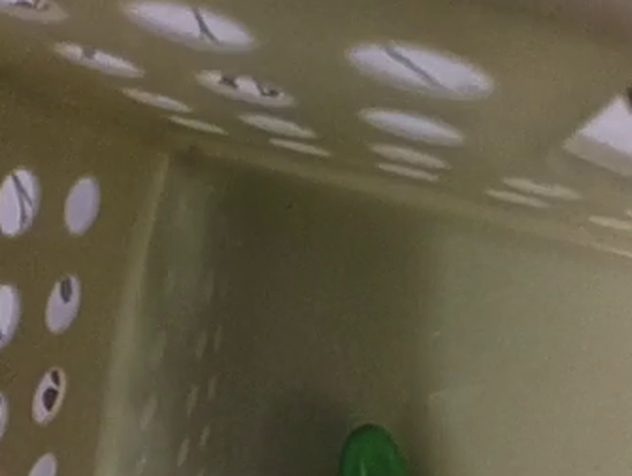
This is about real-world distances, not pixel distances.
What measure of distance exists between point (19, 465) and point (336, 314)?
0.06 metres

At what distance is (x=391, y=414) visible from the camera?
0.10m

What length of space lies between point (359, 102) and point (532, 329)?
2.52 inches

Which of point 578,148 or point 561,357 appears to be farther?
point 561,357

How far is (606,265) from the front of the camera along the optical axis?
98mm

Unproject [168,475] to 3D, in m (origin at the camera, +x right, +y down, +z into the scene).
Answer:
(-0.028, 0.043, 0.112)

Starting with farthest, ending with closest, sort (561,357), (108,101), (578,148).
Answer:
1. (561,357)
2. (108,101)
3. (578,148)

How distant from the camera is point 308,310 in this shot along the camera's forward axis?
10.6cm

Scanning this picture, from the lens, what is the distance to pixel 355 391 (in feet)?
0.35

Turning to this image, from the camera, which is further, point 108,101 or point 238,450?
point 238,450

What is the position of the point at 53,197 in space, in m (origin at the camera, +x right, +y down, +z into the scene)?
(-0.036, -0.005, 0.083)

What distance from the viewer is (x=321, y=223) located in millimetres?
105

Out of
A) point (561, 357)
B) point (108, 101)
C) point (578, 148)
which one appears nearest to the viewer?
point (578, 148)

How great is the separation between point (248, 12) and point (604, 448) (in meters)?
0.10

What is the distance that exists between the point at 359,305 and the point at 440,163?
0.04 metres

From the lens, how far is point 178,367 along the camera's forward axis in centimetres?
11.0

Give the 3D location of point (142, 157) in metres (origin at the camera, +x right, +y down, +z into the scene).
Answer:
(-0.029, -0.013, 0.103)

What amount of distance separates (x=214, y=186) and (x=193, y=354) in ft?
0.10

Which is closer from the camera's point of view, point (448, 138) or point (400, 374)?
point (448, 138)

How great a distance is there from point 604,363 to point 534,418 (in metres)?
0.01

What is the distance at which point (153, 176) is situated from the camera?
0.352 ft

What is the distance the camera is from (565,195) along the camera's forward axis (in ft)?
0.23

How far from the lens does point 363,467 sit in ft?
0.33
